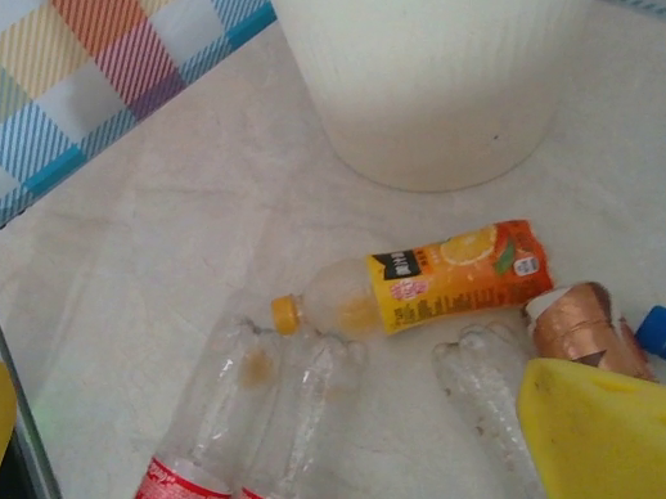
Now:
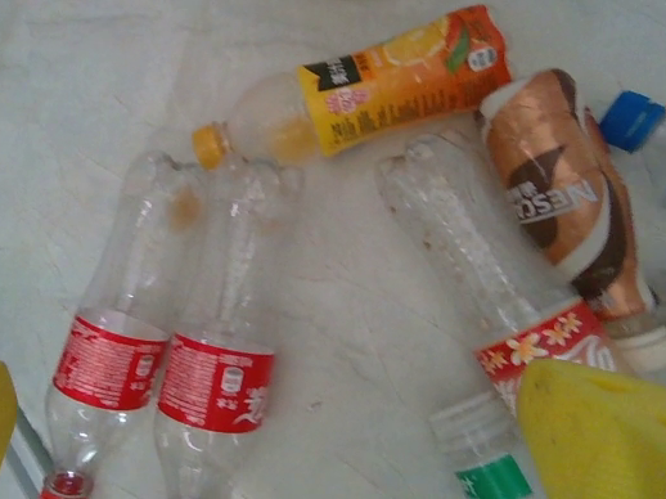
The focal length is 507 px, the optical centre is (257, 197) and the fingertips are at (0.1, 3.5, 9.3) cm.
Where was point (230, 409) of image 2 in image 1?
out of view
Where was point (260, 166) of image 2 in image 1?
[330, 339]
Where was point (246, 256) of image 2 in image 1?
[312, 421]
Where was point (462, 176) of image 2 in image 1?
[511, 369]
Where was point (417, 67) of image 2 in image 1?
[469, 267]
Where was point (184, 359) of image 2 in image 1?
out of view
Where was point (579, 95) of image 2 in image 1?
[614, 307]
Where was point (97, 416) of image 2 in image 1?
out of view
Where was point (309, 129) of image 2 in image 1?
[374, 310]
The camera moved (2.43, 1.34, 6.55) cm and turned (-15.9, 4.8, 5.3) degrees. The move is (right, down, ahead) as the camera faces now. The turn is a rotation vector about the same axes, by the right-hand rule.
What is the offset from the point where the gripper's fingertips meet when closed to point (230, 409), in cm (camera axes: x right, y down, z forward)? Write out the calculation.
Match in image 1: out of view, so can't triangulate
Depth by eye ≈ 28.0 cm
Right of the camera = (x - centre x) × depth / focal length = (230 - 257) × 28.0 / 507 = -1.5 cm
Down from the camera = (y - centre y) × depth / focal length = (409 - 197) × 28.0 / 507 = 11.7 cm
From the fingertips = (right, down, depth) - fingertips = (-1.5, 11.7, 28.0) - (0.1, 3.5, 9.3) = (-1.6, 8.2, 18.7) cm
Between the fingers? no
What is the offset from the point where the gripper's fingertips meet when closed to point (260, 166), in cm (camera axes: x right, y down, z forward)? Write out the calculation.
Match in image 1: (330, 339)
Lens distortion: small
Without the rotation = (330, 339) rotated by (15.9, -4.8, -5.3) degrees = (291, 189)
Shift in x = 291 - 260 = 31 px
Pixels from centre = 291 - 257 = 34 px
Depth = (focal length × move right - pixels from centre × move ahead) / shift = (507 × 2.43 - 34 × 6.55) / 31 = (1232.01 - 222.7) / 31 = 1009.31 / 31 = 32.6 cm
Right of the camera = (x - centre x) × depth / focal length = (260 - 257) × 32.6 / 507 = 0.2 cm
Down from the camera = (y - centre y) × depth / focal length = (166 - 197) × 32.6 / 507 = -2.0 cm
From the fingertips = (right, down, depth) - fingertips = (0.2, -2.0, 32.6) - (0.1, 3.5, 9.3) = (0.1, -5.5, 23.3) cm
Between the fingers? no
